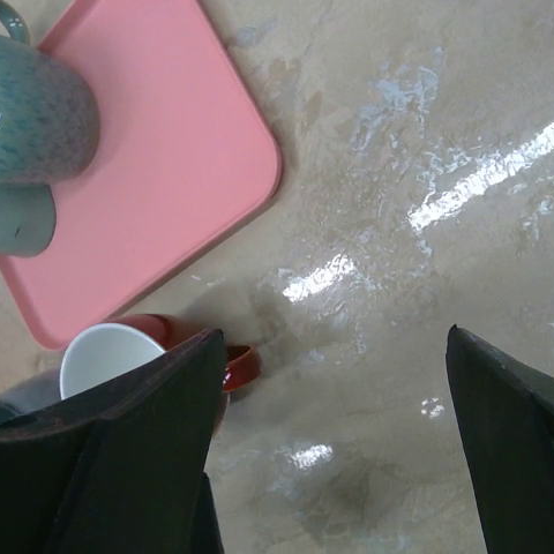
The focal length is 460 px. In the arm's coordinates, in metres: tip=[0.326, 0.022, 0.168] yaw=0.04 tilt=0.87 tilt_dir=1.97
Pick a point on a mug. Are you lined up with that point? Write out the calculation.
Mug: pixel (30, 124)
Spot straight below the gripper: (429, 294)
Gap right in the image ≈ -0.261 m
Gap up in the image ≈ 0.116 m
Image right, in the arm's axes = (cos(yaw), sin(yaw)) = (cos(0.04), sin(0.04)) = (0.999, 0.040)
Image up, in the arm's axes = (-sin(yaw), cos(yaw)) = (-0.040, 0.999)
Move = gap right × image right + gap up × image up = -0.261 × (0.999, 0.040) + 0.116 × (-0.040, 0.999) = (-0.265, 0.105) m
Target = tip + move = (0.326, 0.022) + (-0.265, 0.105) = (0.061, 0.127) m
Distance to move = √((-0.265)² + 0.105²) = 0.285 m
Lined up (within 0.02 m)? 0.285 ≥ 0.02, so no
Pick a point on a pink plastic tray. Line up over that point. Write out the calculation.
Pink plastic tray: pixel (186, 162)
Spot straight below the gripper: (429, 294)
Gap right in the image ≈ -0.182 m
Gap up in the image ≈ 0.094 m
Image right, in the arm's axes = (cos(yaw), sin(yaw)) = (cos(0.04), sin(0.04)) = (0.999, 0.040)
Image up, in the arm's axes = (-sin(yaw), cos(yaw)) = (-0.040, 0.999)
Move = gap right × image right + gap up × image up = -0.182 × (0.999, 0.040) + 0.094 × (-0.040, 0.999) = (-0.186, 0.087) m
Target = tip + move = (0.326, 0.022) + (-0.186, 0.087) = (0.140, 0.109) m
Distance to move = √((-0.186)² + 0.087²) = 0.205 m
Lined up already (within 0.02 m)? 0.205 ≥ 0.02, so no
